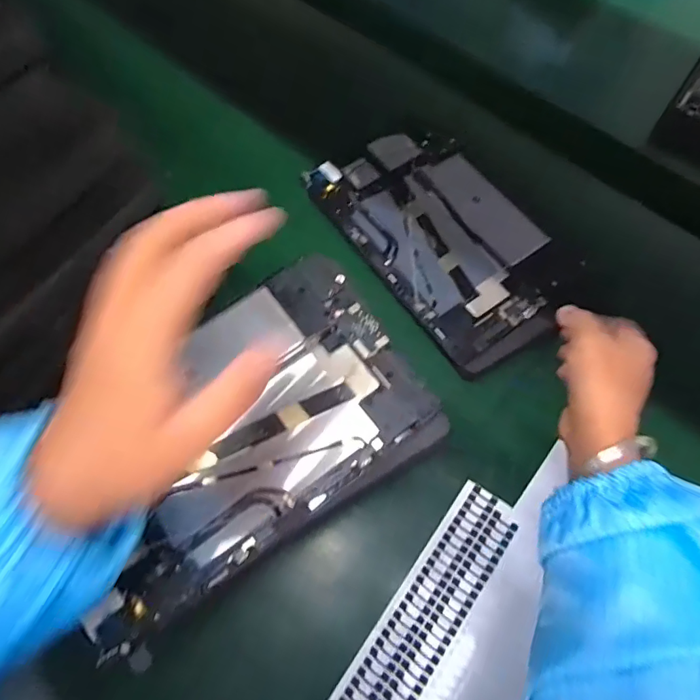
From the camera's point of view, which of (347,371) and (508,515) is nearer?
(347,371)

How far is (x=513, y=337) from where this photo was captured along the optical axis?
404 mm

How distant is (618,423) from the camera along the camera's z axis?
271mm

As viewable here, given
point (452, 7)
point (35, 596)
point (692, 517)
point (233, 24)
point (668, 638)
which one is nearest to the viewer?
point (35, 596)

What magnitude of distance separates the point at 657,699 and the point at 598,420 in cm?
12.8

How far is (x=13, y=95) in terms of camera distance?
0.211 metres

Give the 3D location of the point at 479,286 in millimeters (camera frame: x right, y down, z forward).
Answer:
(112, -55, 423)

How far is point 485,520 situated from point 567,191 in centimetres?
43.8

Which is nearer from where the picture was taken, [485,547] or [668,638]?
[668,638]

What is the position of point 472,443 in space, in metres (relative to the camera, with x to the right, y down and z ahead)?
(0.097, 0.074, 0.386)

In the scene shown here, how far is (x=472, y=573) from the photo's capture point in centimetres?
34.6

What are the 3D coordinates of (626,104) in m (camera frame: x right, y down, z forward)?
(0.640, -0.569, 1.129)

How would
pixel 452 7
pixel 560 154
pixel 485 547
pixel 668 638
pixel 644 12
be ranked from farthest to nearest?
pixel 452 7 > pixel 644 12 > pixel 560 154 > pixel 485 547 > pixel 668 638

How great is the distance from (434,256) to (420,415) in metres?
0.181

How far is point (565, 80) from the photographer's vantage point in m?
1.175

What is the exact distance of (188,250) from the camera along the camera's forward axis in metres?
0.183

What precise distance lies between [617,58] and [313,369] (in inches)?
46.95

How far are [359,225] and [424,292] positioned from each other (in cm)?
9.0

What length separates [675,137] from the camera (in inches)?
20.35

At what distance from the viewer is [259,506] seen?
0.294m

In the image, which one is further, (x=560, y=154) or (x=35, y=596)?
(x=560, y=154)

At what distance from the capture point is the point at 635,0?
1.014 m

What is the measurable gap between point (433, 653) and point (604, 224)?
548mm
